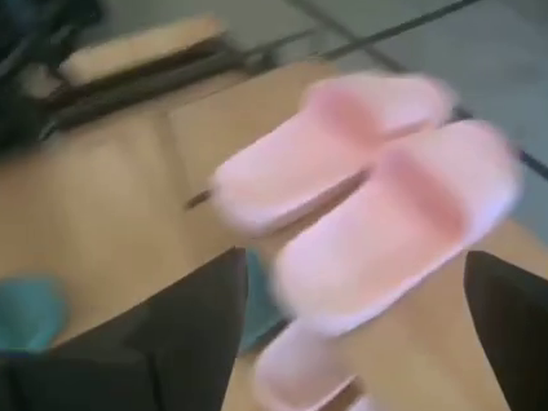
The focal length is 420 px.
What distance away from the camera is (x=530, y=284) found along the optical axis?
0.079 meters

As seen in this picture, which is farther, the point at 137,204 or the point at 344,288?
the point at 137,204

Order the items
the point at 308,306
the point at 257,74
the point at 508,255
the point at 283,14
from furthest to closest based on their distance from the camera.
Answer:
the point at 283,14 → the point at 257,74 → the point at 508,255 → the point at 308,306

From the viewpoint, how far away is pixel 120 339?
0.064 meters

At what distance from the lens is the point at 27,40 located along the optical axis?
18.13 inches

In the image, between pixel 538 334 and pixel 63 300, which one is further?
pixel 63 300

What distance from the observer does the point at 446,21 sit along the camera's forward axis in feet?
8.003

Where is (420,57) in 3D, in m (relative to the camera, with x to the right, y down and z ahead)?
(0.807, -0.811, 2.220)

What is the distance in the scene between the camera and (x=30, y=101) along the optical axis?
50.2cm

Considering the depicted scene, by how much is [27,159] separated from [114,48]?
277 mm

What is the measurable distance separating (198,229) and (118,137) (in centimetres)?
21.6

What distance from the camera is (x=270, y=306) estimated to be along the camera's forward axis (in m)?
0.442

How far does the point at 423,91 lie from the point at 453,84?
75.05 inches

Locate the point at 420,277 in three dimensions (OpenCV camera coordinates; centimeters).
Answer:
(10.7, 5.2, 29.3)

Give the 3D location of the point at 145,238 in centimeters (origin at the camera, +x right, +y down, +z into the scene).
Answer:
(-15.6, 4.1, 53.4)

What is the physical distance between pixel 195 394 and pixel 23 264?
1.708 ft

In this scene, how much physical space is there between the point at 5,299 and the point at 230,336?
1.551ft

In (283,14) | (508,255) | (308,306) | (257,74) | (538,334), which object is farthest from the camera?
(283,14)

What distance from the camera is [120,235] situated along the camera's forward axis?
537 mm

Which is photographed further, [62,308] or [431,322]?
[62,308]

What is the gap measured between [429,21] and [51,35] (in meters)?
2.468

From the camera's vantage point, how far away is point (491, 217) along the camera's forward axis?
1.022 ft

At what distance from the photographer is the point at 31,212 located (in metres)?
0.565
